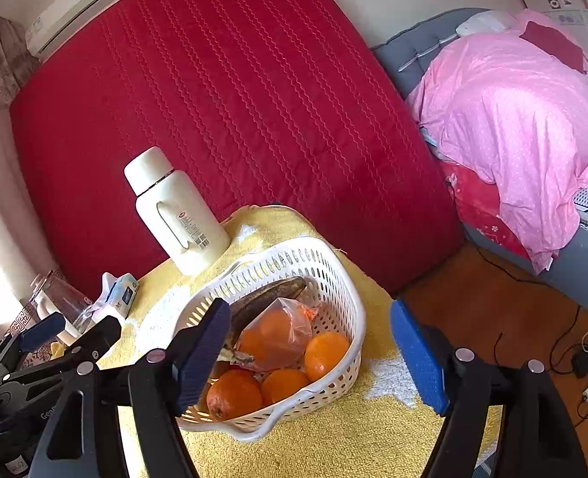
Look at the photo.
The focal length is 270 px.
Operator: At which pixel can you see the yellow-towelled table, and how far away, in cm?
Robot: (311, 461), 13.5 centimeters
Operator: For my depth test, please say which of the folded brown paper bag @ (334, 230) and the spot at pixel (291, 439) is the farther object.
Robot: Not in the image
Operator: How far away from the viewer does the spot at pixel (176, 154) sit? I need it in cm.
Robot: Approximately 92.2 centimeters
